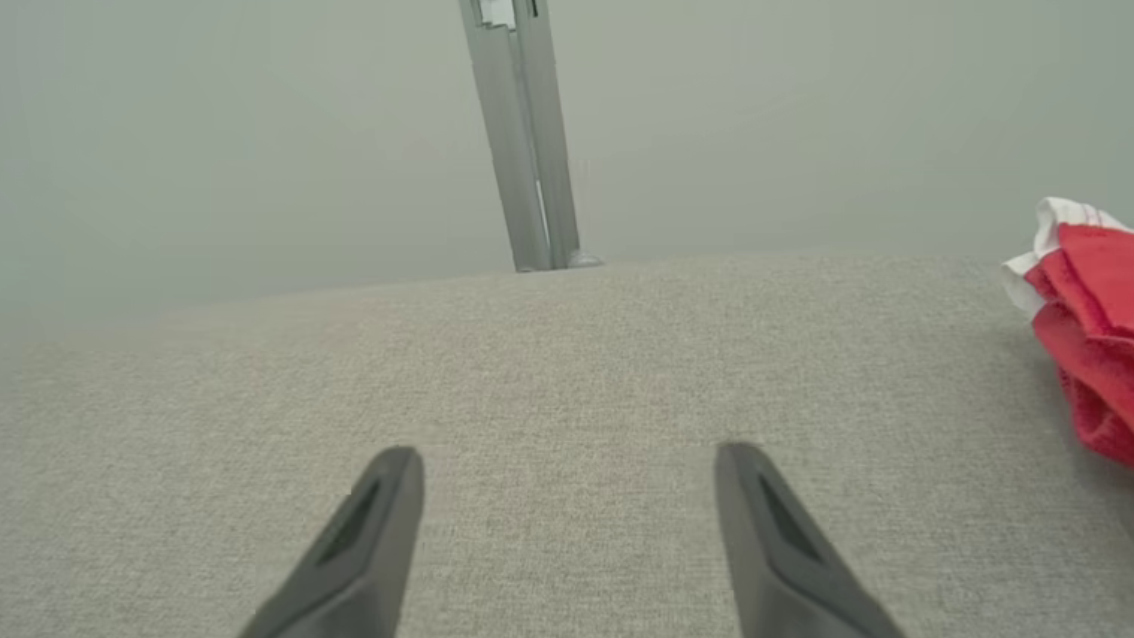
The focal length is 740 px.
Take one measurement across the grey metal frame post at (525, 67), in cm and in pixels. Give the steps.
Real span ≈ 6.7 cm
Opposite edges: (475, 76), (553, 62)
Span in pixels = √((553 - 475)² + (76 - 62)²) = 79 px
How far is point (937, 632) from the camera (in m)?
0.190
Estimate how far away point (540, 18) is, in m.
0.602
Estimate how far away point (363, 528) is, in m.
0.092
